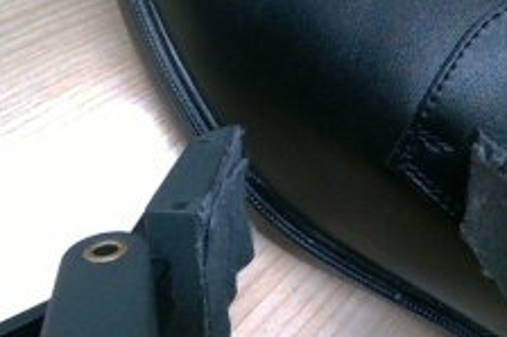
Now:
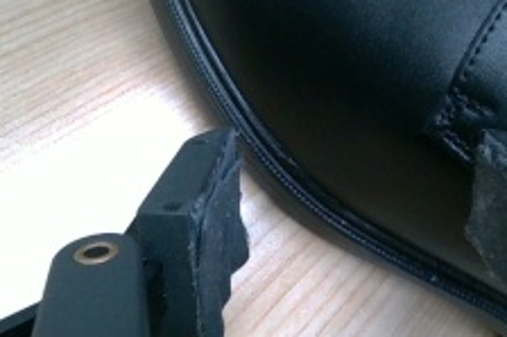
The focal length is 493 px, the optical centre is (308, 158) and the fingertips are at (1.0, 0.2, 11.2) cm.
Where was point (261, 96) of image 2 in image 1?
[230, 117]
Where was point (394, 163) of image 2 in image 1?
[359, 189]
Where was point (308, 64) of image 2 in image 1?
[277, 89]
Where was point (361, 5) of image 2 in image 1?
[329, 35]
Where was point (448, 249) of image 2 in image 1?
[410, 270]
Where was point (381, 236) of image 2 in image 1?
[347, 255]
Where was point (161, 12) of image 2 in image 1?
[133, 28]
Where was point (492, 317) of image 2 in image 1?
[452, 333]
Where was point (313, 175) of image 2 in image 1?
[281, 195]
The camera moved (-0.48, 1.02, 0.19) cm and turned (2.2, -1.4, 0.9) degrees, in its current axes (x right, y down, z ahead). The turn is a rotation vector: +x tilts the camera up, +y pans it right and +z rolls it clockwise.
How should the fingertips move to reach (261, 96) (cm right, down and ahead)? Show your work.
In image 1: (230, 117)
Lens distortion: small
Without the rotation = (230, 117) rotated by (-2.2, 1.4, -0.9) degrees = (242, 137)
Parallax in y = 137 - 96 = 41 px
Pixels from centre = 137 - 158 = -21 px
Depth = (focal length · move down - pixels from centre · move ahead) / parallax = (493 · 1.02 - (-21) · 0.19) / 41 = (502.86 - (-3.99)) / 41 = 506.85 / 41 = 12.4 cm
Right of the camera = (x - centre x) · depth / focal length = (261 - 308) · 12.4 / 493 = -1.2 cm
Down from the camera = (y - centre y) · depth / focal length = (96 - 158) · 12.4 / 493 = -1.6 cm
From the fingertips = (right, down, depth) - fingertips = (-1.2, -1.6, 12.4) - (1.0, 0.2, 11.2) = (-2.2, -1.8, 1.2) cm
Between the fingers? no
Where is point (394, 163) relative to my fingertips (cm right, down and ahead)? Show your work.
In image 1: (359, 189)
Lens distortion: small
Without the rotation = (359, 189) rotated by (-2.2, 1.4, -0.9) degrees = (372, 207)
Parallax in y = 207 - 163 = 44 px
Pixels from centre = 207 - 158 = 49 px
Depth = (focal length · move down - pixels from centre · move ahead) / parallax = (493 · 1.02 - 49 · 0.19) / 44 = (502.86 - 9.31) / 44 = 493.55 / 44 = 11.2 cm
Right of the camera = (x - centre x) · depth / focal length = (394 - 308) · 11.2 / 493 = 2.0 cm
Down from the camera = (y - centre y) · depth / focal length = (163 - 158) · 11.2 / 493 = 0.1 cm
From the fingertips = (right, down, depth) - fingertips = (2.0, 0.1, 11.2) - (1.0, 0.2, 11.2) = (1.0, -0.1, 0.0) cm
Between the fingers? yes
